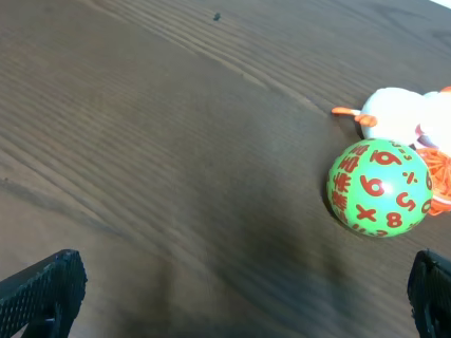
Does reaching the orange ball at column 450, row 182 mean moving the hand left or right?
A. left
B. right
B.

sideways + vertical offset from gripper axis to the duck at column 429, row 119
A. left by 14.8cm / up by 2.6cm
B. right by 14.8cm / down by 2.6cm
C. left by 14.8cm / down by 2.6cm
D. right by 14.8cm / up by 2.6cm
B.

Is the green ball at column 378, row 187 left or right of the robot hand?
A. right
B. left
A.

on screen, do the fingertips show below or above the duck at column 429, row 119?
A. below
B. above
A.

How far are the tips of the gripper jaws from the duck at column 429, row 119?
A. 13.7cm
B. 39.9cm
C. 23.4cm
C.

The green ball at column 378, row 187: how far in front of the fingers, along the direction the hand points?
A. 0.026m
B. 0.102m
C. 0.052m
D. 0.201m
B.

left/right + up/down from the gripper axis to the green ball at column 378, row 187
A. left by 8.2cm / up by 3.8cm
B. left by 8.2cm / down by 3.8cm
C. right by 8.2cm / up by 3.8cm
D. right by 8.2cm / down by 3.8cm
D.

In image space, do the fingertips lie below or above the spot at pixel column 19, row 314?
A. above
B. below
A.

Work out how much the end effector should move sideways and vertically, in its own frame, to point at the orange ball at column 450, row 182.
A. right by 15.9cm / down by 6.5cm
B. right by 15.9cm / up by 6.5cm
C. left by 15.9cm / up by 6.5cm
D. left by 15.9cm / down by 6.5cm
A.

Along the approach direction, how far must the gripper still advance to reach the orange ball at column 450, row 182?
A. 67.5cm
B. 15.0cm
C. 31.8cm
B.

